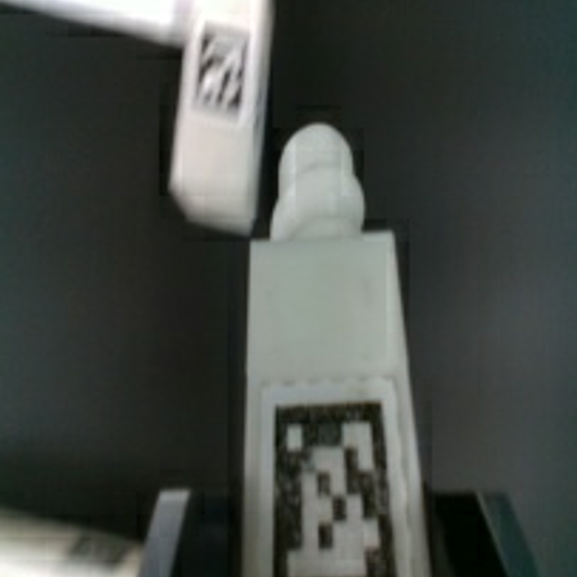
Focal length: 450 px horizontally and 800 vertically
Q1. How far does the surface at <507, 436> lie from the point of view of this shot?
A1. 19.2 cm

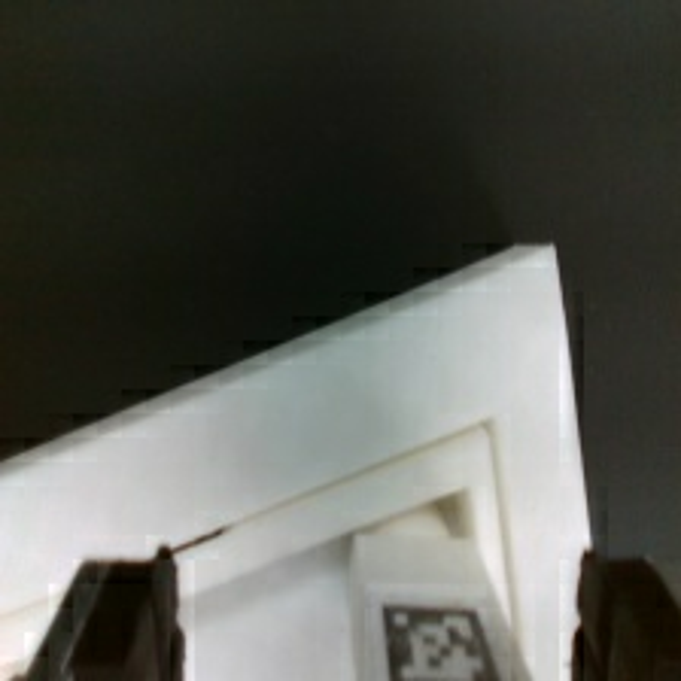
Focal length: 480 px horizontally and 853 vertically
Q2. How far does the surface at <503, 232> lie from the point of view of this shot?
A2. 14.5 cm

